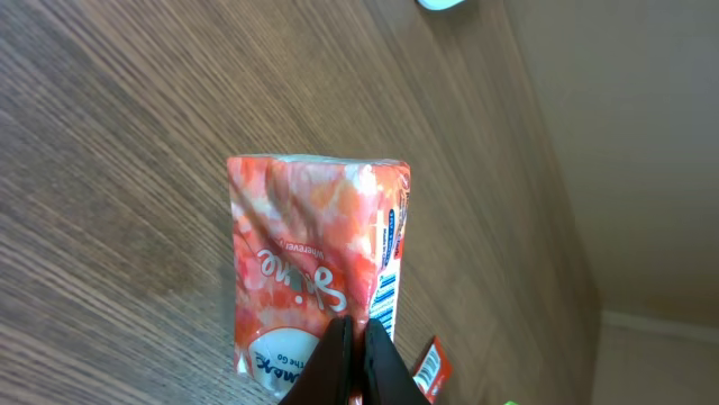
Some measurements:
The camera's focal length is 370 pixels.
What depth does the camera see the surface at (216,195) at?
15.9 centimeters

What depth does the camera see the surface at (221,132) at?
16.2 centimeters

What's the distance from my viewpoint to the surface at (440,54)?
30.4 centimeters

